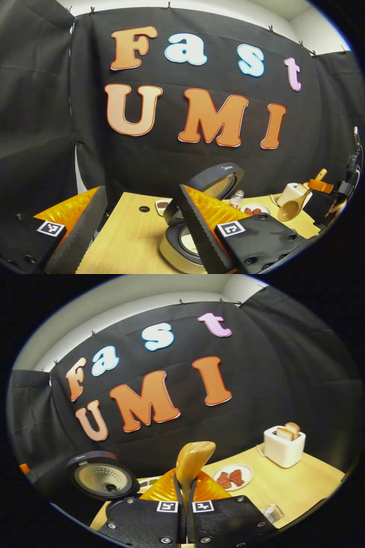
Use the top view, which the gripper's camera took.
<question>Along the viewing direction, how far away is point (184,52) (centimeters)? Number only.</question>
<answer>71.0</answer>
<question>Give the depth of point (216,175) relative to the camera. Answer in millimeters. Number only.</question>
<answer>300</answer>
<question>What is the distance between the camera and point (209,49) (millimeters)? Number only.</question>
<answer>717</answer>
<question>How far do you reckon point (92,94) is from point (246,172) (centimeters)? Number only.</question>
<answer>106.8</answer>
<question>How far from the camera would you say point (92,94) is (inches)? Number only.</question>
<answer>29.3</answer>
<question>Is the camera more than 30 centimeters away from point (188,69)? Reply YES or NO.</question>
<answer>YES</answer>
